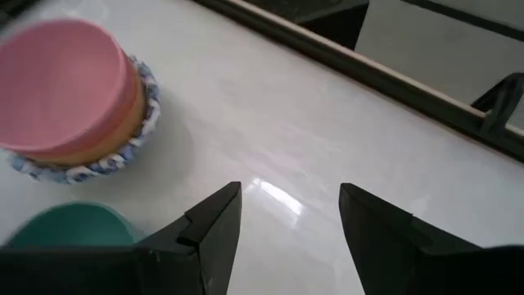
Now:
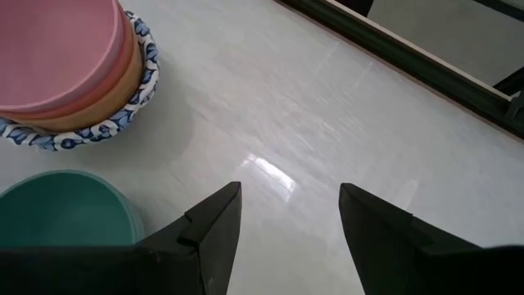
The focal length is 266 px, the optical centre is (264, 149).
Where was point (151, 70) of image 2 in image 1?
[152, 107]
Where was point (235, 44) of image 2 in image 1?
[229, 79]
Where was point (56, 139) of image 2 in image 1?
[68, 173]
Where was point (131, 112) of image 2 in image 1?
[135, 146]
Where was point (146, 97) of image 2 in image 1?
[149, 131]
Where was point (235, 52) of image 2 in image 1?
[229, 86]
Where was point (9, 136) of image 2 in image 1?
[26, 172]
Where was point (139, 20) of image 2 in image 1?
[142, 63]
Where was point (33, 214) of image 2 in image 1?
[47, 242]
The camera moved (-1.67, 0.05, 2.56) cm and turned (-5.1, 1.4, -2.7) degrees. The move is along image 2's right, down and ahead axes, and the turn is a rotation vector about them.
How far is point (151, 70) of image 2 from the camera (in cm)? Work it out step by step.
Match in image 1: (152, 107)
Lens distortion: small
Without the rotation = (152, 107) rotated by (5.1, -1.4, 2.7) degrees = (145, 76)
Disparity in x = 145 − 151 = -6 px, too small to triangulate
Depth ≈ 28.7 cm
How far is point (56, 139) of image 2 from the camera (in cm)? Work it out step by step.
Match in image 1: (68, 173)
Lens distortion: small
Without the rotation = (68, 173) rotated by (5.1, -1.4, 2.7) degrees = (58, 140)
Disparity in x = 58 − 56 = 2 px, too small to triangulate
Depth ≈ 25.4 cm
